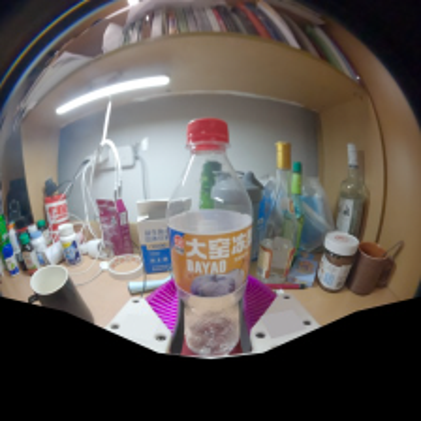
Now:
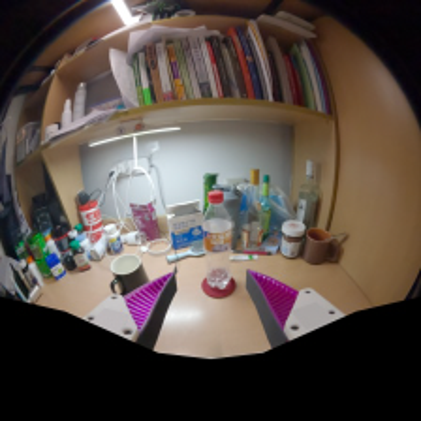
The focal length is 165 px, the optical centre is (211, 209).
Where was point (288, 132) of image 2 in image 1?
[311, 126]
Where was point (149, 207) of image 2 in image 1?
[117, 205]
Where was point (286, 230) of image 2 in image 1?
[333, 245]
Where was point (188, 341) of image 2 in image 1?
out of view
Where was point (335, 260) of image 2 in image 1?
[384, 284]
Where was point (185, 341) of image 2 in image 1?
out of view
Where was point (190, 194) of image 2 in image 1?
[184, 198]
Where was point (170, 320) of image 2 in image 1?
out of view
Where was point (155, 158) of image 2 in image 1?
[141, 147]
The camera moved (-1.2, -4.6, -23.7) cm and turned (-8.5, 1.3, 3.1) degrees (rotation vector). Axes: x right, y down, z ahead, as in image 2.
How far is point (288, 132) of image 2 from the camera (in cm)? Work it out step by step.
Same point in image 1: (311, 126)
Lens distortion: too large to triangulate
Depth by eye ~ 70.7 cm
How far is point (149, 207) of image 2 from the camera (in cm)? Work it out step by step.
Same point in image 1: (117, 205)
Lens distortion: too large to triangulate
Depth by eye ~ 58.5 cm
